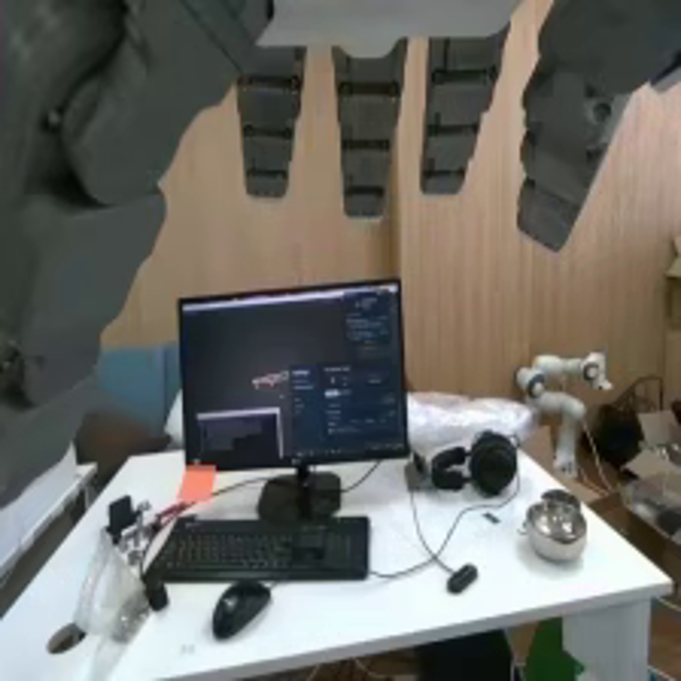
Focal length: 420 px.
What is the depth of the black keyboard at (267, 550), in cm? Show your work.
Physical size ≈ 42.9 cm
Endpoints: (162, 550), (366, 550)
Size in pixels = 366 - 162 = 204 px
Distance from the camera = focal length × physical size / size in pixels = 420 × 42.9 / 204 = 88.3 cm
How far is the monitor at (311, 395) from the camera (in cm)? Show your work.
Physical size ≈ 53.3 cm
Endpoints: (183, 403), (401, 391)
Size in pixels = √((401 - 183)² + (403 - 391)²) = 218 px
Distance from the camera = focal length × physical size / size in pixels = 420 × 53.3 / 218 = 102.7 cm
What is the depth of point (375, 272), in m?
2.795
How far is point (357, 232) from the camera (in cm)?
276.2
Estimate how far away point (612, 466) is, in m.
2.856
